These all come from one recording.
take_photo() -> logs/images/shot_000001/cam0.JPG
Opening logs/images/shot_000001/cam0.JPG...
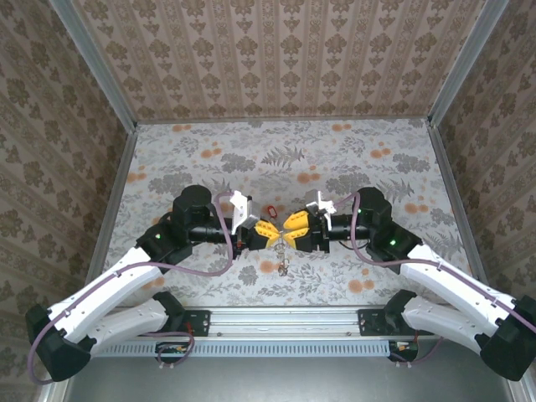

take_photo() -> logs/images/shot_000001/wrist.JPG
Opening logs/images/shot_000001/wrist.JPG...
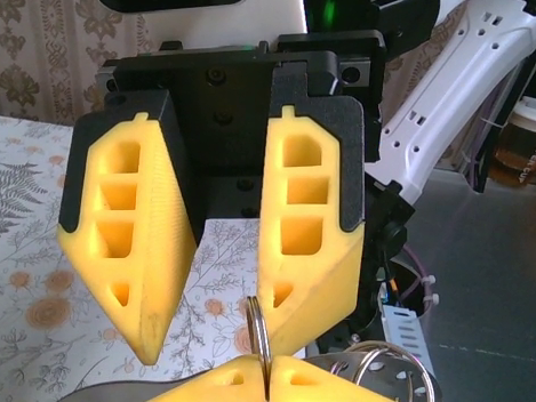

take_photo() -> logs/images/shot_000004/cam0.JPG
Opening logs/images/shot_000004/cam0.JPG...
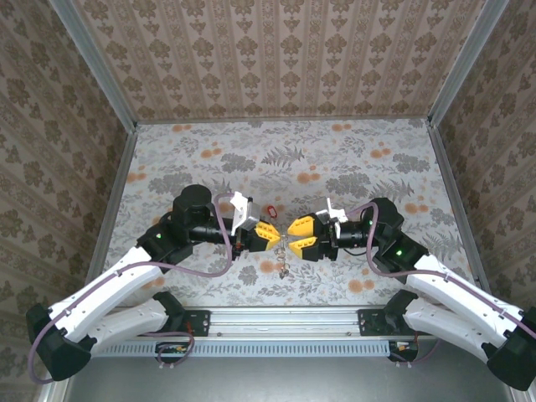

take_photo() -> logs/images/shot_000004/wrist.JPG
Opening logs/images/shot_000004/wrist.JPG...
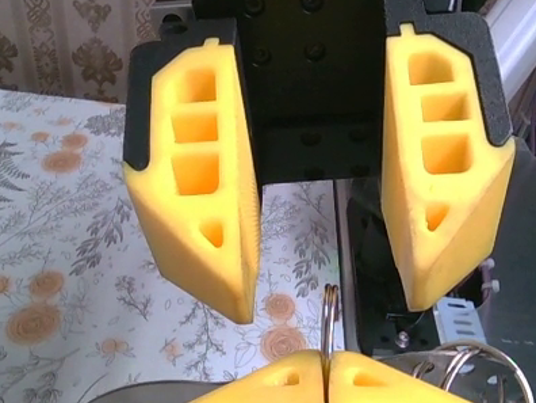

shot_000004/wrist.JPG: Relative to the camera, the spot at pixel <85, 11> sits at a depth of twenty-seven inches.
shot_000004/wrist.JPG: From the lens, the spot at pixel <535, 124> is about twenty-eight inches away.
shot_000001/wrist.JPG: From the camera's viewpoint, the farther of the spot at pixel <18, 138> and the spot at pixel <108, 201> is the spot at pixel <18, 138>.
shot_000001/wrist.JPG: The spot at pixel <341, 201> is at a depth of four inches.
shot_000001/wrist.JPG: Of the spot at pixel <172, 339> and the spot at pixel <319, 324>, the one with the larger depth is the spot at pixel <172, 339>.
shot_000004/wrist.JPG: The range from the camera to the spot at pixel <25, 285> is nineteen inches.
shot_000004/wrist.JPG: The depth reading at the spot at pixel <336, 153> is seven inches.
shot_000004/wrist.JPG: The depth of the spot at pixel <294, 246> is twenty-one inches.
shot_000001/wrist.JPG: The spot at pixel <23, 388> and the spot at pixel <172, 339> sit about five inches from each other.
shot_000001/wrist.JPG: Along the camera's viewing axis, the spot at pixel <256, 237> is twenty-two inches out.
